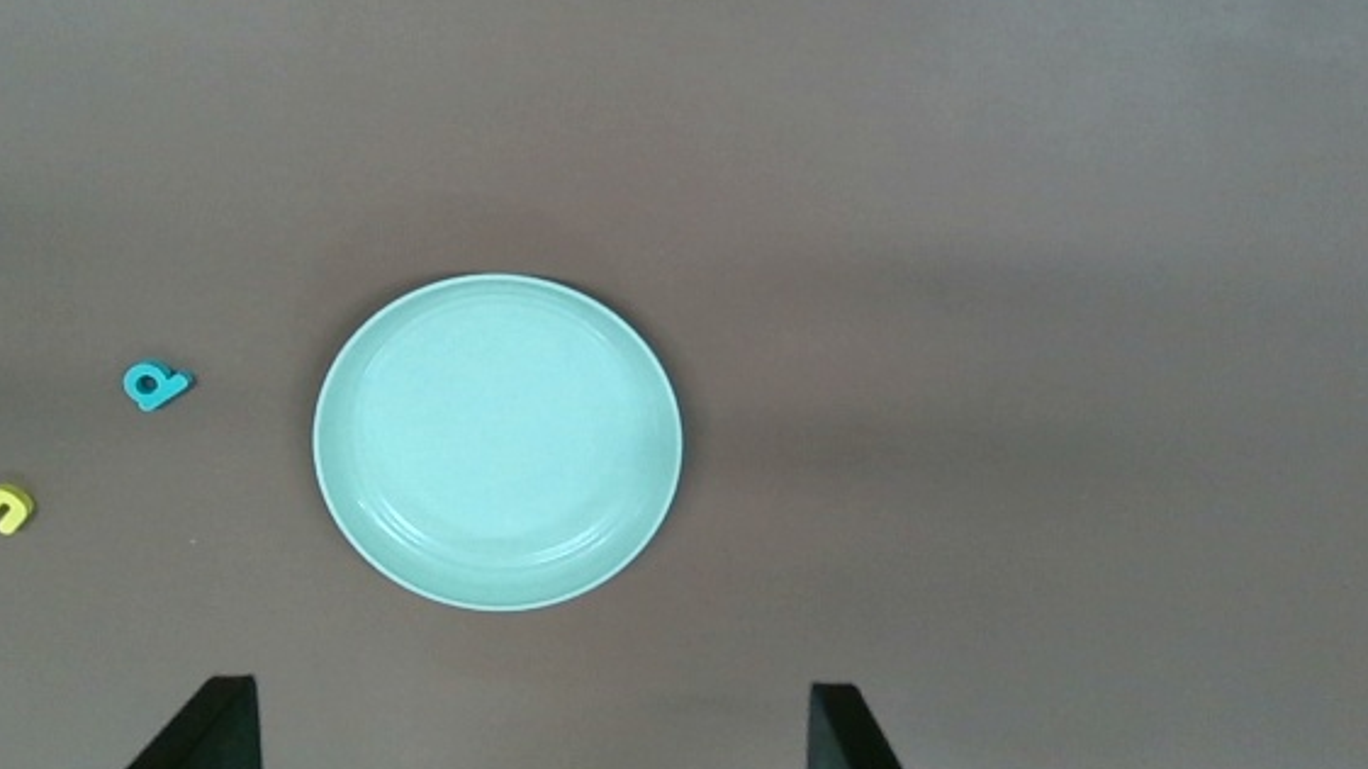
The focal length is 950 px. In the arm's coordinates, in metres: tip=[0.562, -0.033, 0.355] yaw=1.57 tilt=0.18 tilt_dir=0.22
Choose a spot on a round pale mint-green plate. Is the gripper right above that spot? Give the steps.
Round pale mint-green plate: at (497, 444)
Going straight down, the gripper lands at: (549, 288)
Gap right in the image ~ -0.031 m
Gap up in the image ~ -0.094 m
Image right, in the arm's axes = (cos(yaw), sin(yaw)) = (cos(1.57), sin(1.57)) = (0.001, 1.000)
Image up, in the arm's axes = (-sin(yaw), cos(yaw)) = (-1.000, 0.001)
Move = gap right * image right + gap up * image up = -0.031 * (0.001, 1.000) + (-0.094) * (-1.000, 0.001) = (0.094, -0.031) m
Target = tip + move = (0.562, -0.033) + (0.094, -0.031) = (0.656, -0.064) m
Distance to move = sqrt(0.094**2 + (-0.031)**2) = 0.099 m
Lined up (within 0.02 m)? 0.099 >= 0.02, so no
